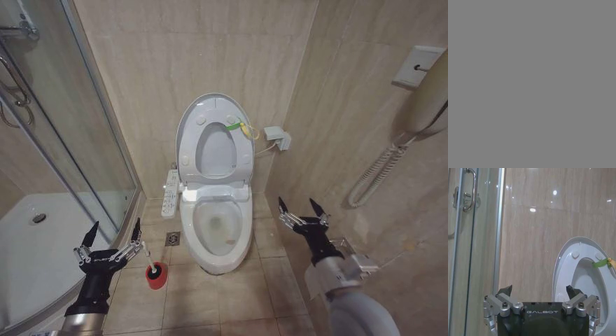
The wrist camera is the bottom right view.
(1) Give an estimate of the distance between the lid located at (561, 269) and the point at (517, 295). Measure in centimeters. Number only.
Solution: 46.8
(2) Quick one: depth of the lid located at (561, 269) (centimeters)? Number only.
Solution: 61.8
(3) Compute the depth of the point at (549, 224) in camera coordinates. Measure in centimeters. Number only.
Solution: 96.0
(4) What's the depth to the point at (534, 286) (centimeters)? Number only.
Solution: 94.0
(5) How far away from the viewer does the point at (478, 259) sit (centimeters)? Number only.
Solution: 70.0
